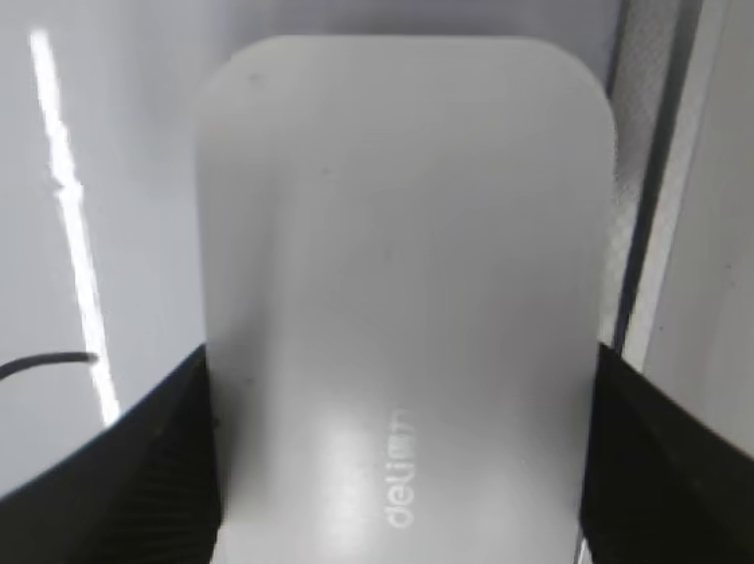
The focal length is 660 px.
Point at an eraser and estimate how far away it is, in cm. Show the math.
Position in the image: (403, 257)
Opposite edges: (206, 314), (597, 314)
Apparent span = 597 - 206 = 391 px
Real span ≈ 5.8 cm
Depth = focal length × real span / apparent span = 660 × 5.8 / 391 = 9.8 cm
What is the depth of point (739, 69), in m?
0.13
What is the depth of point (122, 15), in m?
0.14
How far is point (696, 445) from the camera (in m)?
0.08
